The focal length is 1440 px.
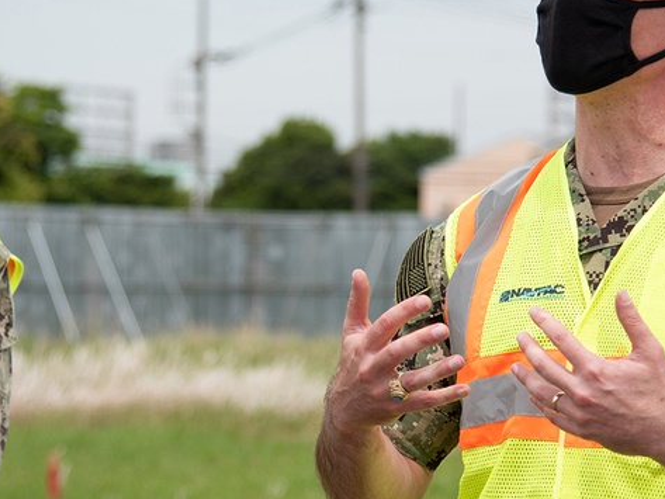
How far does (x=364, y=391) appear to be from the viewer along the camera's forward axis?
9.10 feet

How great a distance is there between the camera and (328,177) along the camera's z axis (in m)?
69.6

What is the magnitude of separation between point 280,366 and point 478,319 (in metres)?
16.9

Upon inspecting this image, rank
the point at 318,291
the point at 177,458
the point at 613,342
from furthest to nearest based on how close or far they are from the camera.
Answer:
the point at 318,291 → the point at 177,458 → the point at 613,342

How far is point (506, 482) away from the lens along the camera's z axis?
2937mm

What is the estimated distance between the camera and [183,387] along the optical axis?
18.2 meters

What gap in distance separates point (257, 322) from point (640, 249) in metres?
32.5

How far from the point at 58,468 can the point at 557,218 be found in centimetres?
1032

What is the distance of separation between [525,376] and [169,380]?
16.1m

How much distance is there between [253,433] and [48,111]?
6235cm

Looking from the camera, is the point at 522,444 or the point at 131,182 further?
the point at 131,182

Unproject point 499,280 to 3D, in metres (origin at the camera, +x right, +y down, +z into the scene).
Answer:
(0.35, 0.07, 3.09)

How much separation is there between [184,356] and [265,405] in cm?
320

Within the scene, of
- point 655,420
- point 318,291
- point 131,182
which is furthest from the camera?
point 131,182

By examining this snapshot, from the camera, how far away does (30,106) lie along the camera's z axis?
76966mm

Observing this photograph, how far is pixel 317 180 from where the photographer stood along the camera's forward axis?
228 ft

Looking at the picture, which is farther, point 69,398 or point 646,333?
point 69,398

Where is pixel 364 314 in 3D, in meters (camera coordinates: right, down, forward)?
(0.06, 0.13, 2.81)

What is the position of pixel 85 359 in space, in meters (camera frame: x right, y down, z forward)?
(-3.24, 1.44, 18.84)

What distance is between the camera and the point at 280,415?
1747cm

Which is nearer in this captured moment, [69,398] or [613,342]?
[613,342]

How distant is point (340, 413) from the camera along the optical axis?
9.43 ft

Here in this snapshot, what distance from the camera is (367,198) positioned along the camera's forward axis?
72.9m
